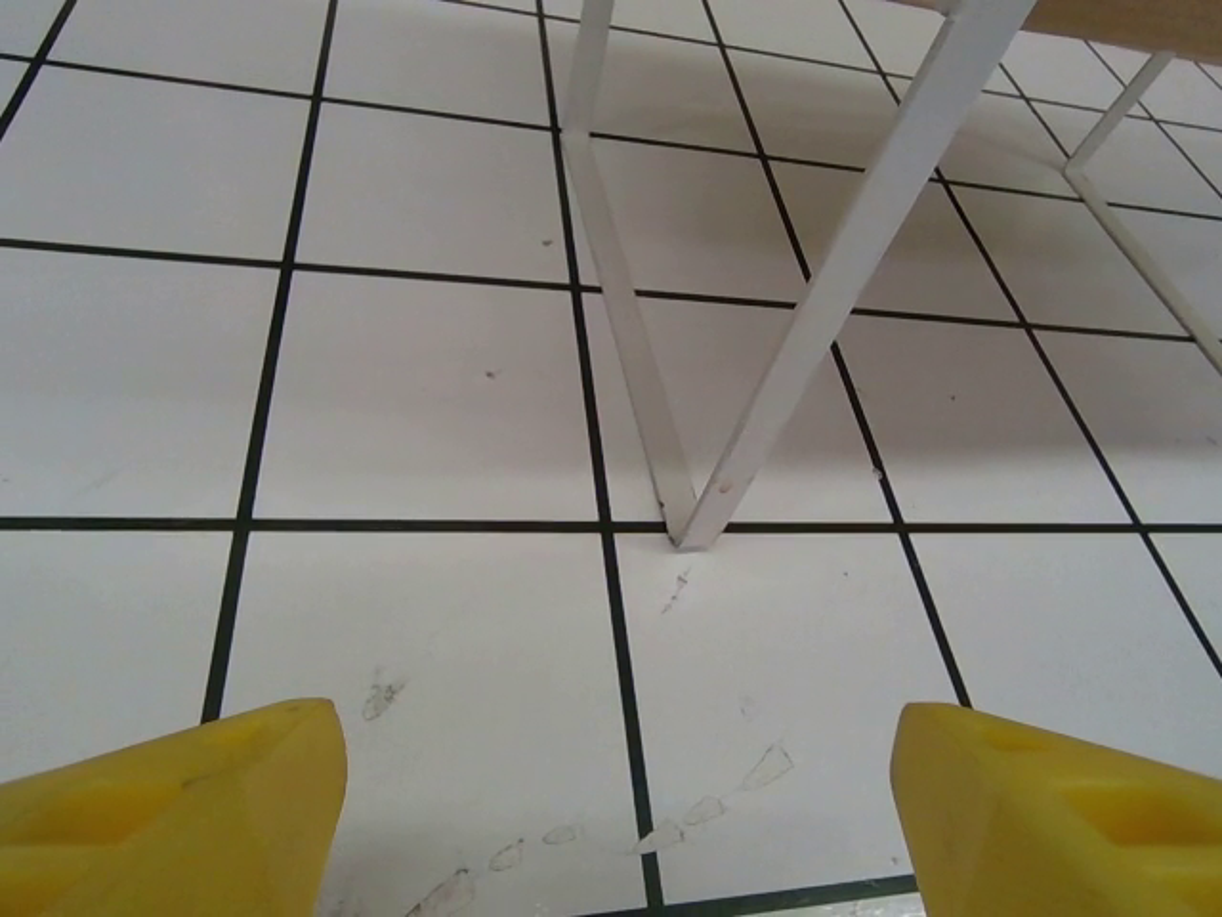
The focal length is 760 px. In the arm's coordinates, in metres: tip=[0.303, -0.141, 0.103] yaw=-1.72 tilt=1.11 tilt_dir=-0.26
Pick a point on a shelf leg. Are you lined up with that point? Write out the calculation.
Shelf leg: pixel (631, 363)
Spot straight below the gripper: (515, 862)
Error right in the picture: about 0.026 m
Error up in the picture: about 0.155 m
Picture right, in the arm's axes = (cos(yaw), sin(yaw)) = (cos(-1.72), sin(-1.72)) = (-0.149, -0.989)
Picture up, in the arm's axes = (-sin(yaw), cos(yaw)) = (0.989, -0.149)
Move = error right * picture right + error up * picture up = 0.026 * (-0.149, -0.989) + 0.155 * (0.989, -0.149) = (0.149, -0.049) m
Target = tip + move = (0.303, -0.141) + (0.149, -0.049) = (0.452, -0.190) m
Distance to move = sqrt(0.149^2 + (-0.049)^2) = 0.157 m
Lined up (within 0.02 m)? 0.157 >= 0.02, so no
